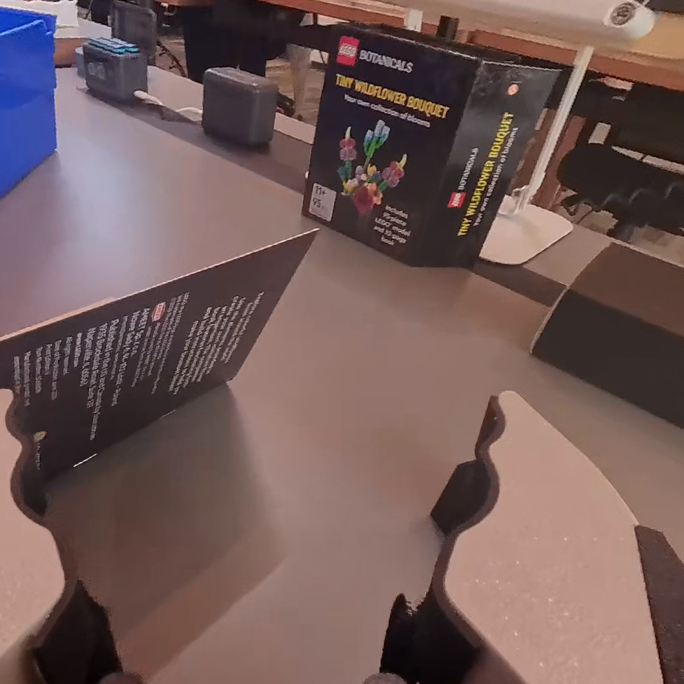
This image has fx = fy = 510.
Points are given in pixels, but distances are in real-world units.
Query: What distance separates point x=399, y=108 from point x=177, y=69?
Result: approx. 2684 mm
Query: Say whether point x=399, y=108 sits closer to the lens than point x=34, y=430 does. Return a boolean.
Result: false
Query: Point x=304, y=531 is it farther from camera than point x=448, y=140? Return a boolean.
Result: false
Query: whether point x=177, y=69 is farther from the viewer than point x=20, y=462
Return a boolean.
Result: true
